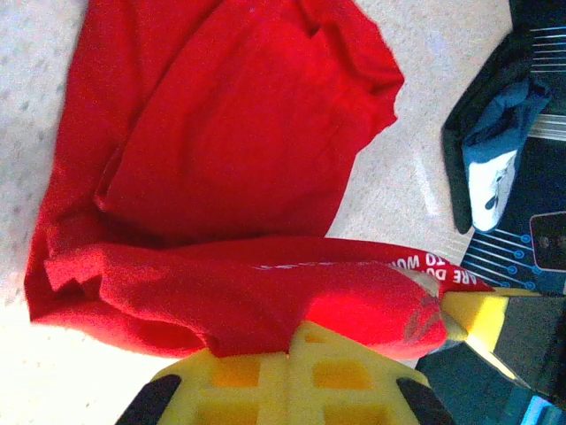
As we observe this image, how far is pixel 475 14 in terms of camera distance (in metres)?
0.465

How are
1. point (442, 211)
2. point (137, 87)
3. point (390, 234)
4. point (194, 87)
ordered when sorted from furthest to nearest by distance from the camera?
point (442, 211) > point (390, 234) > point (194, 87) > point (137, 87)

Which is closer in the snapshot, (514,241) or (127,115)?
(127,115)

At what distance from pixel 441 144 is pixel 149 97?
0.442 m

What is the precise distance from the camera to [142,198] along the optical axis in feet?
0.703

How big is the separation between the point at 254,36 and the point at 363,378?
0.235 meters

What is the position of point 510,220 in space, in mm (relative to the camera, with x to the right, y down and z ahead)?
(505, 20, 755)

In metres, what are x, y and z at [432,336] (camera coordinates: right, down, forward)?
(0.072, 0.061, 0.166)

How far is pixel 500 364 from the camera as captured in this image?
210 mm

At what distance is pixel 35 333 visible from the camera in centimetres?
20.2

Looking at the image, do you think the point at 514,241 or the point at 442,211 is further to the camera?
the point at 514,241

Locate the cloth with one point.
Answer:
(256, 301)

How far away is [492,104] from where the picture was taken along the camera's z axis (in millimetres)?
508

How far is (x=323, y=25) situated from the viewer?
0.275 m

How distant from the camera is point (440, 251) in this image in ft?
2.114

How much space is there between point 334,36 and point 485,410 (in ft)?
2.465

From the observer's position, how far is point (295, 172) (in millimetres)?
301

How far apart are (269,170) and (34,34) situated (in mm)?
167
